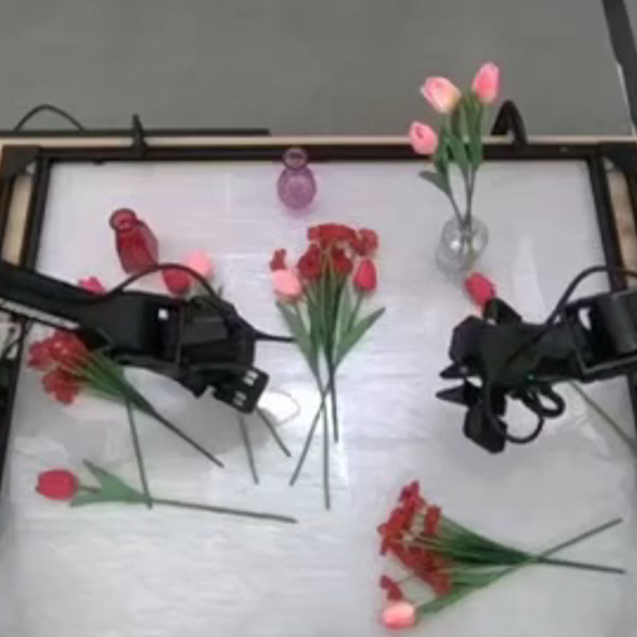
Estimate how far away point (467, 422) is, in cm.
81.9
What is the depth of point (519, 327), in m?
0.741
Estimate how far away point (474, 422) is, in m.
0.815
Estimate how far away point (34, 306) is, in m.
0.723
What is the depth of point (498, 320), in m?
0.890
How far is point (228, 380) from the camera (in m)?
0.937
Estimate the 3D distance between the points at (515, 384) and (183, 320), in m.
0.374
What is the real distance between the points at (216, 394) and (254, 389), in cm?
7.2
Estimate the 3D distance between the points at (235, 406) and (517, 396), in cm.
33.3
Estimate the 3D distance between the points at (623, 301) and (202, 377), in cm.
49.0
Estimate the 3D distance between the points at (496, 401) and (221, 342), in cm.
31.4
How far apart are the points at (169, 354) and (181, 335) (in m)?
0.026
